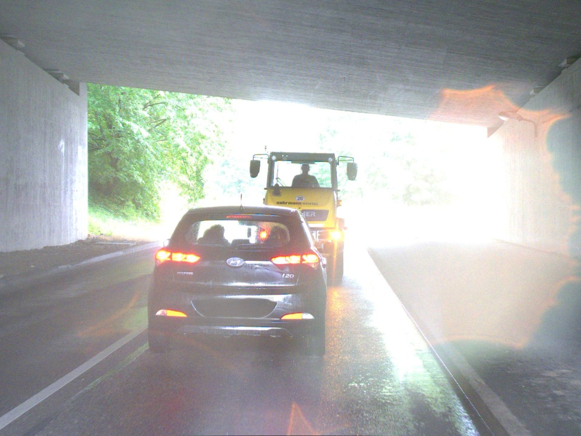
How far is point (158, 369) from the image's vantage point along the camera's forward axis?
440 inches

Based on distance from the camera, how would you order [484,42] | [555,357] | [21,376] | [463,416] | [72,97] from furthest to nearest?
1. [72,97]
2. [484,42]
3. [555,357]
4. [21,376]
5. [463,416]

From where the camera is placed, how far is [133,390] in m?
10.1

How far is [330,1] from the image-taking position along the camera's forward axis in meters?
26.8

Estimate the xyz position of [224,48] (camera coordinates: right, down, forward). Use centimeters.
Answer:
(-175, -445, 3288)

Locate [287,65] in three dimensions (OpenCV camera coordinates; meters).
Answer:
(-0.08, -4.29, 35.36)

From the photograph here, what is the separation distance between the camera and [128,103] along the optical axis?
4507 cm

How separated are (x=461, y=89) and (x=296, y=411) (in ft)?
101

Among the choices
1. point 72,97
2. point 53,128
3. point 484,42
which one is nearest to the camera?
point 484,42

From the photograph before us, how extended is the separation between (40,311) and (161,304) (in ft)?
20.0

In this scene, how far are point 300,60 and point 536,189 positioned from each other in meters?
9.42

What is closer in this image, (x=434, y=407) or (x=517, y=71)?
(x=434, y=407)

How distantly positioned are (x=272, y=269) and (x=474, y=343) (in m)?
2.51

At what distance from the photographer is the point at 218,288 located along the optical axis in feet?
36.9

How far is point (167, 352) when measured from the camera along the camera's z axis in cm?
1118

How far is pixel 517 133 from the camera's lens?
43.0m

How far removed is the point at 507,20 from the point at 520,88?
10415 mm

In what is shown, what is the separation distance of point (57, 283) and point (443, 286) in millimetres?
6651

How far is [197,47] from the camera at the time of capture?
32555 millimetres

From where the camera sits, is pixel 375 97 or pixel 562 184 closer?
pixel 562 184

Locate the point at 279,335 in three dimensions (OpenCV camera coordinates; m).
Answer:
(-0.10, 1.06, 11.25)

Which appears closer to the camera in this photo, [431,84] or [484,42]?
[484,42]

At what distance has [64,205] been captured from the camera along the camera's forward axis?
117 ft
